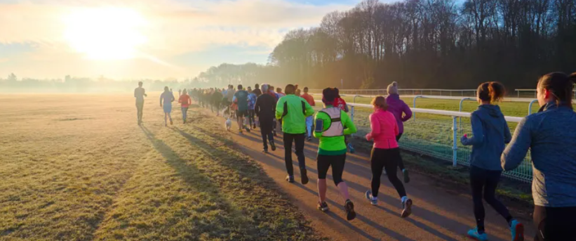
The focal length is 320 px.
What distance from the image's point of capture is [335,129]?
160 inches

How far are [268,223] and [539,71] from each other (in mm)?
44806

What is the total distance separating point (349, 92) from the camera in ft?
158

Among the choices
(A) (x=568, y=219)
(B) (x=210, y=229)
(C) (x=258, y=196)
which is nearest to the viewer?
(A) (x=568, y=219)

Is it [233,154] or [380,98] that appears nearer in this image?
[380,98]

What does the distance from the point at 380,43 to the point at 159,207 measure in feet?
177

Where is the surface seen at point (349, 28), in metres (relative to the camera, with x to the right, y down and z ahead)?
(10.68, -16.01, 54.84)

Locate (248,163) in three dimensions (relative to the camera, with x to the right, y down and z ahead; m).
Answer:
(-0.92, 1.01, 7.36)

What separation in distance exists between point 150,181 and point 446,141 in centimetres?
689

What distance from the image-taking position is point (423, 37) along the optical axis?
48.3m

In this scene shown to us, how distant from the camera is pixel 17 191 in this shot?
5586 mm

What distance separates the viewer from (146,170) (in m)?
6.94

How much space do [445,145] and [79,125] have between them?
1709cm

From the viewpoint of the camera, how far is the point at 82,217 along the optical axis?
444 centimetres

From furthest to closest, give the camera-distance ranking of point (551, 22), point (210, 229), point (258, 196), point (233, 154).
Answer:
point (551, 22) → point (233, 154) → point (258, 196) → point (210, 229)

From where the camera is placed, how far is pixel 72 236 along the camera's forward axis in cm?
388

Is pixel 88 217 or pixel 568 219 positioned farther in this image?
pixel 88 217

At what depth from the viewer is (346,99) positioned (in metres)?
32.3

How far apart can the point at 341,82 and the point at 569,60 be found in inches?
1157

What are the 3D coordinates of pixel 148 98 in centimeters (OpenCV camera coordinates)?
(-2775, -435, 6284)

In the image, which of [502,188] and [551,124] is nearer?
[551,124]

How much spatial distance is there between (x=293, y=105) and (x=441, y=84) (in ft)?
145

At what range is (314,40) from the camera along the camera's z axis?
6419cm
